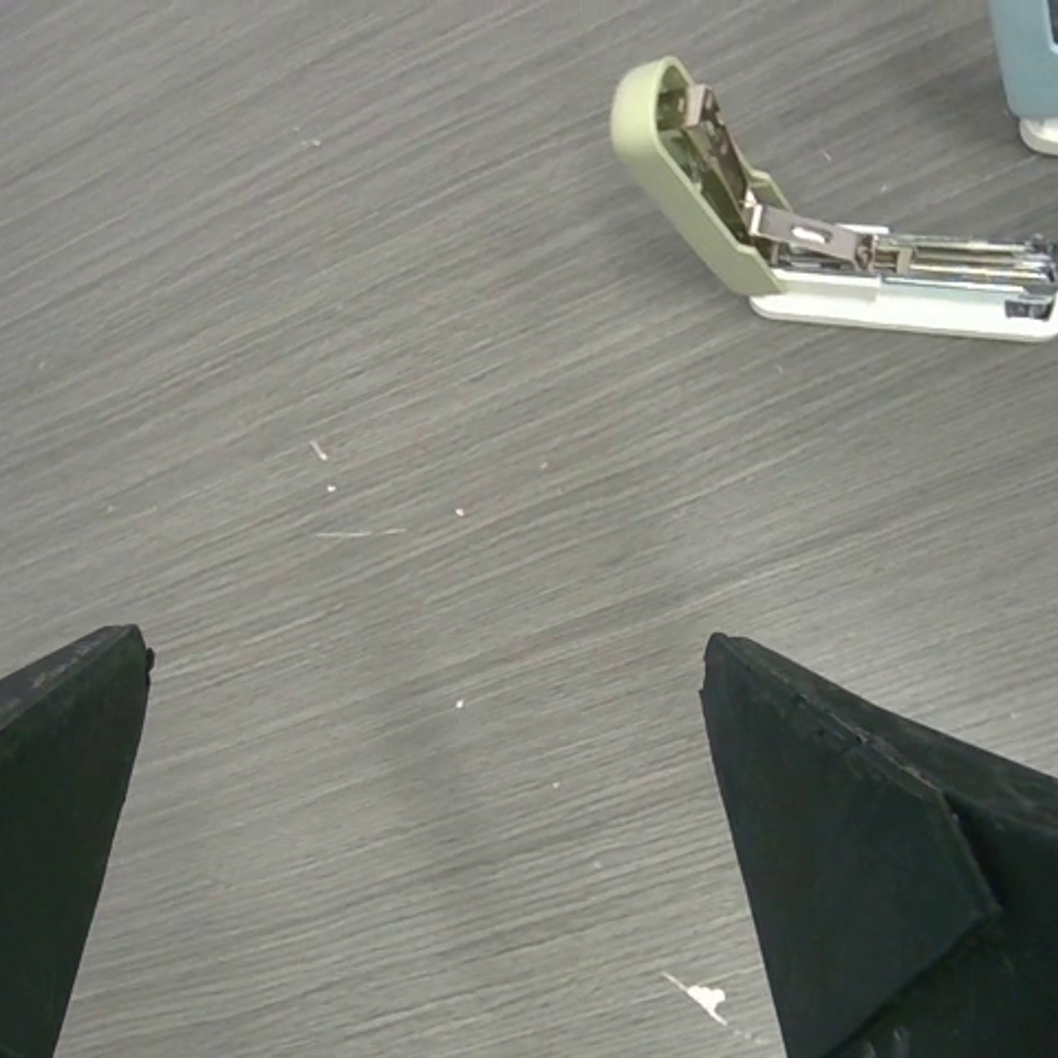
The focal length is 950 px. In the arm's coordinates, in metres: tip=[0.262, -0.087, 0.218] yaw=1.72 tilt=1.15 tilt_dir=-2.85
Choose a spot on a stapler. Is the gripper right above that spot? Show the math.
Stapler: pixel (818, 274)
Spot straight below the gripper: (596, 725)
Error right in the image ≈ 0.086 m
Error up in the image ≈ 0.146 m
Image right, in the arm's axes = (cos(yaw), sin(yaw)) = (cos(1.72), sin(1.72)) = (-0.149, 0.989)
Image up, in the arm's axes = (-sin(yaw), cos(yaw)) = (-0.989, -0.149)
Move = error right × image right + error up × image up = 0.086 × (-0.149, 0.989) + 0.146 × (-0.989, -0.149) = (-0.157, 0.063) m
Target = tip + move = (0.262, -0.087) + (-0.157, 0.063) = (0.105, -0.024) m
Distance to move = √((-0.157)² + 0.063²) = 0.169 m
Lined up (within 0.02 m)? 0.169 ≥ 0.02, so no
